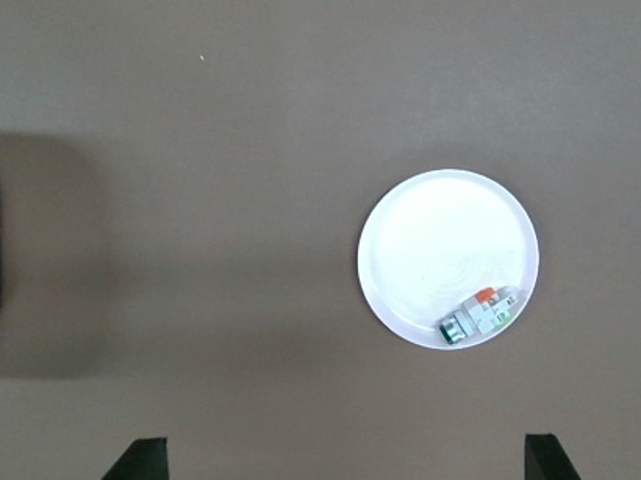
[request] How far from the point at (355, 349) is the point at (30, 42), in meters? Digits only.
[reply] 0.457
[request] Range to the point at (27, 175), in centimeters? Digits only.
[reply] 65.6
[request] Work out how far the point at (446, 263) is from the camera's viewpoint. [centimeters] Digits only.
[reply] 61.9
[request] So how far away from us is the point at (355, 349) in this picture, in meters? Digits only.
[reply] 0.643
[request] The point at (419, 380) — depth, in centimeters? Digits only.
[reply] 64.0
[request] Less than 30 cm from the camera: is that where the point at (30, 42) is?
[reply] no
